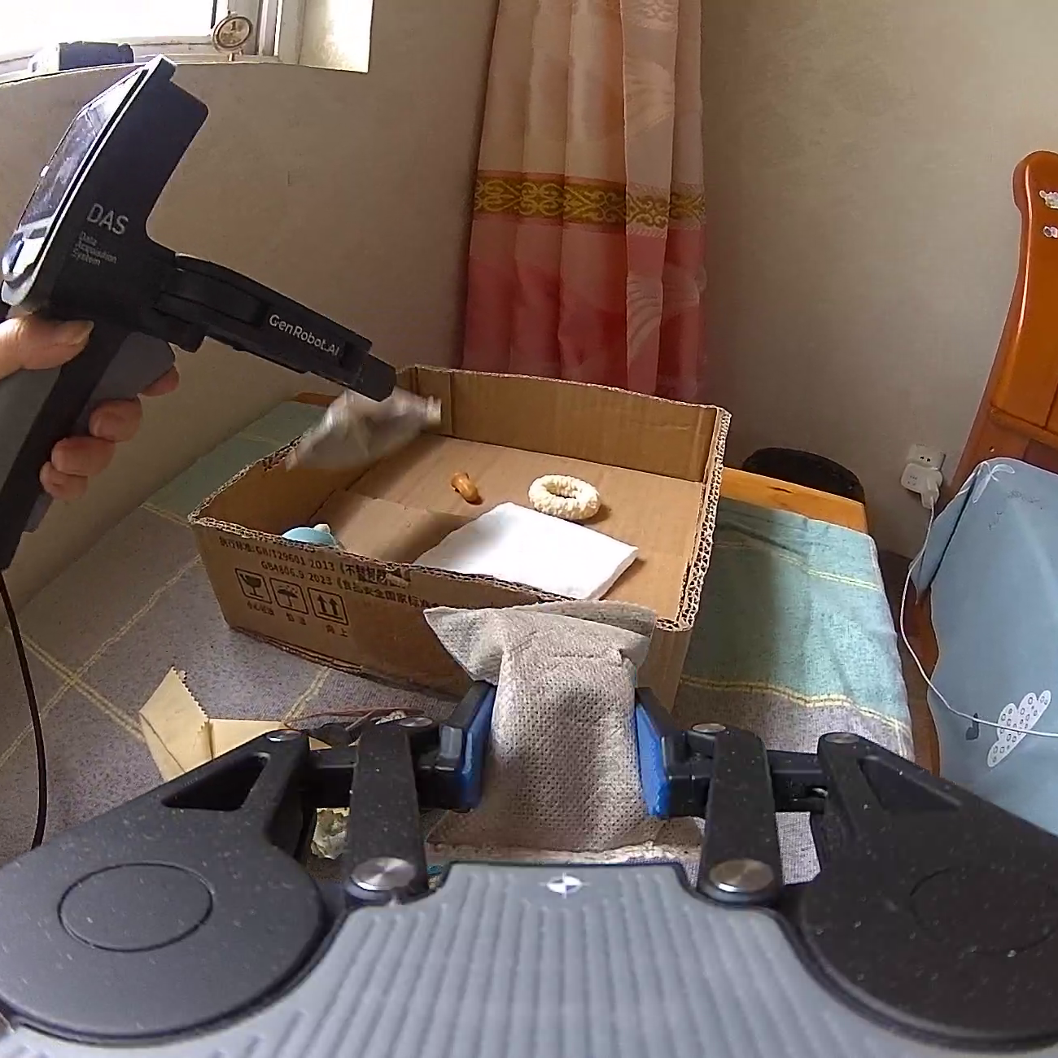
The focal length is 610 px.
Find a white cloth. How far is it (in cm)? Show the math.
Pixel: (518, 545)
Endpoints: (453, 531), (625, 569)
Apparent size = √((625 − 453)² + (569 − 531)²) = 176 px
Physical size ≈ 10.7 cm
Depth = focal length × physical size ÷ apparent size = 610 × 10.7 ÷ 176 = 37.1 cm
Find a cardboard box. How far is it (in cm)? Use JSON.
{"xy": [347, 608], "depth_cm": 27.1}
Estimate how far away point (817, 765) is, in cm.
8.8
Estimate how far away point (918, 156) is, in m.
0.818
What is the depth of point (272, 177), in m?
0.443
